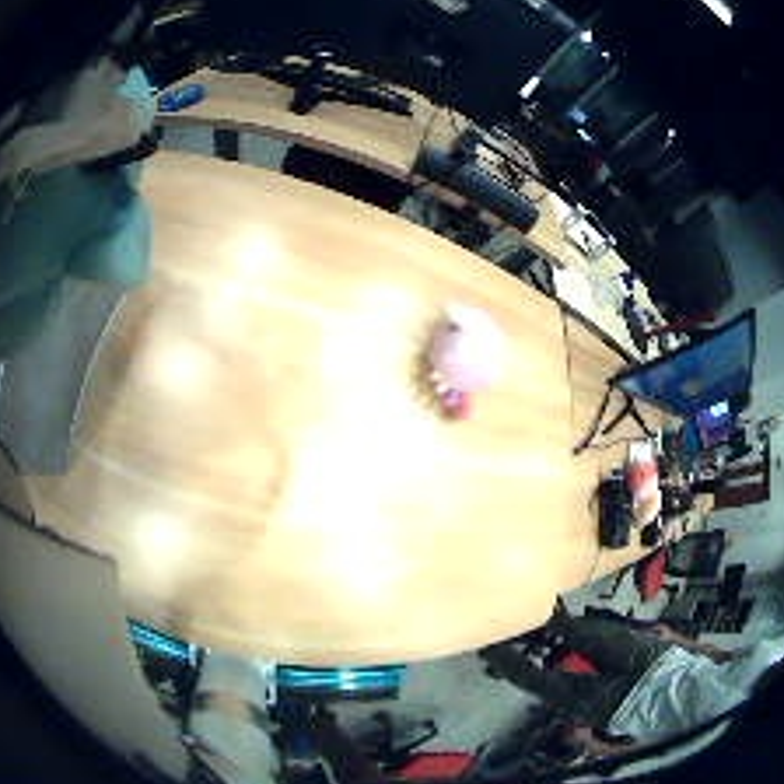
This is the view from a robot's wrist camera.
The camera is 338 millimeters above the tabletop.
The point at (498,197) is 113 millimeters above the tabletop.
